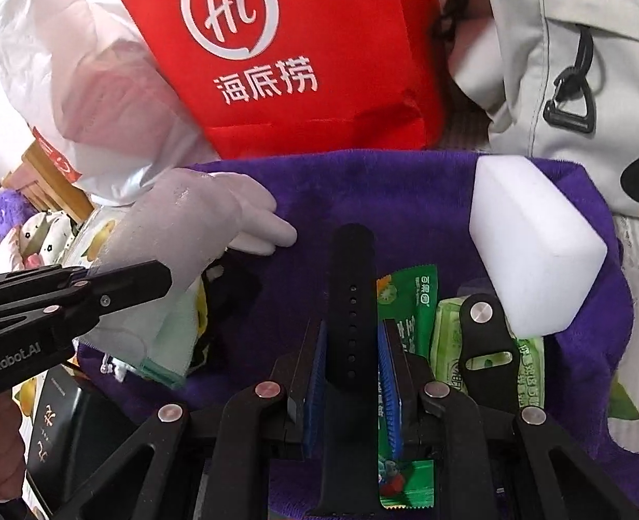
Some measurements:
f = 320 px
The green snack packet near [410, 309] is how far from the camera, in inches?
6.0
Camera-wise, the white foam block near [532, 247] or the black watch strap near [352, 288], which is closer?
white foam block
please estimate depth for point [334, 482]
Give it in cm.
9.3
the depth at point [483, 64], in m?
0.157
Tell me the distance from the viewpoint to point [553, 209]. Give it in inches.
3.8
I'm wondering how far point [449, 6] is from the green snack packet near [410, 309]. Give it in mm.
226
